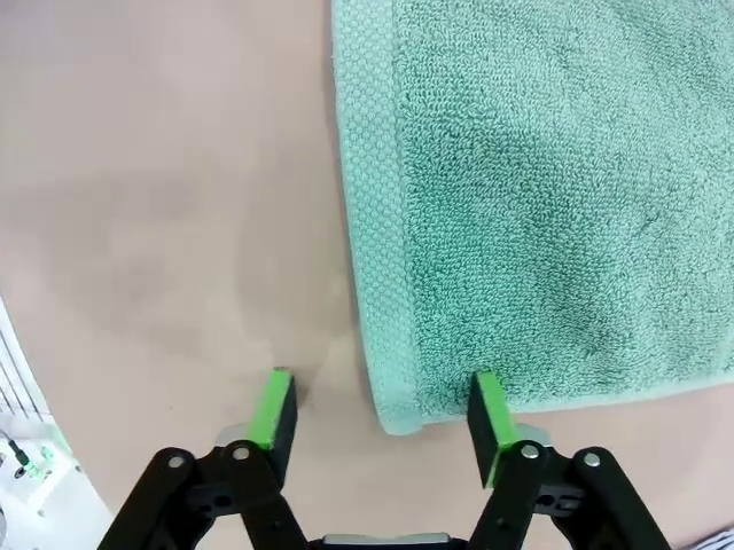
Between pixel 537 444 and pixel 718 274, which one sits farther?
pixel 718 274

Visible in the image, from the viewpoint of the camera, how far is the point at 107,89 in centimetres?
10.7

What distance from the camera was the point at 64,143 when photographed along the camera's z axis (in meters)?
0.11

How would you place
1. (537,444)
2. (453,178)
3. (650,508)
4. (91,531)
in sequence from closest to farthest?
(537,444)
(453,178)
(650,508)
(91,531)

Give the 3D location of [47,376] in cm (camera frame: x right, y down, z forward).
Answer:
(-15.7, 4.5, 15.6)

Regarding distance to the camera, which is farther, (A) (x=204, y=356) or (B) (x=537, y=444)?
(A) (x=204, y=356)

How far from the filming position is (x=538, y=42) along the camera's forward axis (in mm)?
101

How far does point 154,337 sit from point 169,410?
38 mm

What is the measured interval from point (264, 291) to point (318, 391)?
44 mm

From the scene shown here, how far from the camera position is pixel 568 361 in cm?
14.4

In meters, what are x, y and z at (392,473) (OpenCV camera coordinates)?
(0.011, 0.084, 0.170)

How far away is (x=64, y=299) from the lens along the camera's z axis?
139 mm

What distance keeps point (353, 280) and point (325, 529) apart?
14.3 cm

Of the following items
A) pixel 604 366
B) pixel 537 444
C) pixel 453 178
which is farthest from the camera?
pixel 604 366

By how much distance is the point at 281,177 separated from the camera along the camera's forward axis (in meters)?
0.12

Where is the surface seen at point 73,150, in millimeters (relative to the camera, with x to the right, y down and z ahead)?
(-103, -47, 115)

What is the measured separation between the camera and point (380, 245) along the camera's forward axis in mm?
127

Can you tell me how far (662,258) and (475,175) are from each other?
0.264 feet

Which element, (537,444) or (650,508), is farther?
(650,508)

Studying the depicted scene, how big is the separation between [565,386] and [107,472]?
23.5 centimetres

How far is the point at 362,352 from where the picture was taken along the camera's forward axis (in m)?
0.14

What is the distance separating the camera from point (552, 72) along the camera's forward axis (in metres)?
0.10
